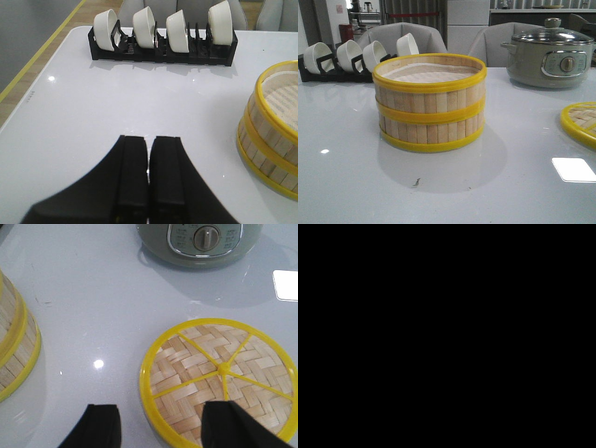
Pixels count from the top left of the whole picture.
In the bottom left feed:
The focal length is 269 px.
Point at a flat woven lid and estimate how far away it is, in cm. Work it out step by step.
Position in the image: (221, 383)
Endpoints: (143, 404), (296, 367)
Size in pixels = √((296 - 143)² + (404 - 367)²) = 157 px
Real size ≈ 22.1 cm
Distance = focal length · real size / size in pixels = 269 · 22.1 / 157 = 37.9 cm
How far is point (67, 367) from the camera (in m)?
0.401
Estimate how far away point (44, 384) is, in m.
0.385
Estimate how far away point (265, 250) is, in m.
0.555
